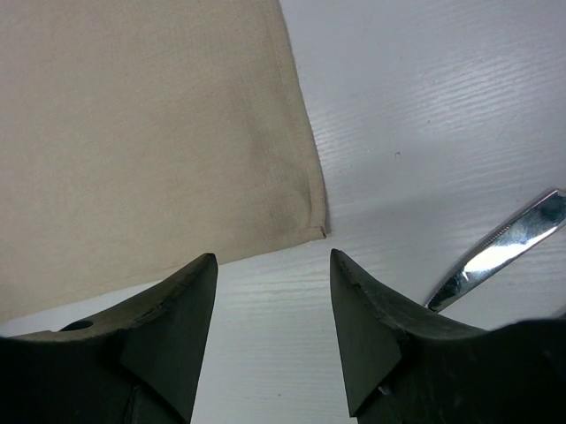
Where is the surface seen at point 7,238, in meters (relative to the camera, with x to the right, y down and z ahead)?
(-0.284, 0.024, 0.353)

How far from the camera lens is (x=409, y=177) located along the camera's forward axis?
8.31 inches

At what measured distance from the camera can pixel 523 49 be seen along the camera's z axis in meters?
0.18

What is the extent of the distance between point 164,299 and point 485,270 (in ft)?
0.62

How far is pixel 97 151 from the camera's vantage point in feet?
0.96

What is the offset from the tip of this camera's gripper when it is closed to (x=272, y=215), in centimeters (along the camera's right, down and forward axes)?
(-0.3, -1.9, 9.8)

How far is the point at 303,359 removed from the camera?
0.26 meters

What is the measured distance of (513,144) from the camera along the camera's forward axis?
0.19 metres

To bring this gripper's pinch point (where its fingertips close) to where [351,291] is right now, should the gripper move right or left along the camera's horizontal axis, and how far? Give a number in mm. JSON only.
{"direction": "right", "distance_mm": 24}

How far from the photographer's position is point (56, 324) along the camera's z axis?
1.157ft

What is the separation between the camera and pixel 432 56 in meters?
0.20

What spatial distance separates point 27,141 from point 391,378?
374mm

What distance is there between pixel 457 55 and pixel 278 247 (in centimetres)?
16.1

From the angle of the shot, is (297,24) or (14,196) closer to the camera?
(297,24)

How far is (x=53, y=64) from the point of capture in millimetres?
291

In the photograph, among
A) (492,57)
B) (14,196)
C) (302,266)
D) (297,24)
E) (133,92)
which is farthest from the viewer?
(14,196)

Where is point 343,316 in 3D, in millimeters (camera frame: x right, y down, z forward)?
(19, 33, 114)

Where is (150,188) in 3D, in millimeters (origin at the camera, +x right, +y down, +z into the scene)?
(-107, -21, 279)

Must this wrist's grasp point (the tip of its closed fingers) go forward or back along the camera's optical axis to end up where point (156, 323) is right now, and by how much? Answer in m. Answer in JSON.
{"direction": "back", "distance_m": 0.070}

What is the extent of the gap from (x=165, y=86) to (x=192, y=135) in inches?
1.65

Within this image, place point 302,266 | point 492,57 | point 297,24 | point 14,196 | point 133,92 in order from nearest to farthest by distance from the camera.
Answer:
1. point 492,57
2. point 297,24
3. point 302,266
4. point 133,92
5. point 14,196

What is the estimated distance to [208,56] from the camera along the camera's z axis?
242 mm

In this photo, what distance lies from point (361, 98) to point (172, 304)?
0.17m

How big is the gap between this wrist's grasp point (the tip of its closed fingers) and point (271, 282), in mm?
113

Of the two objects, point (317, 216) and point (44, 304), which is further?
point (44, 304)

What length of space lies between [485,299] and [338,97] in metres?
0.15

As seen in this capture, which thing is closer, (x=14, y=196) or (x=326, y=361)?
(x=326, y=361)
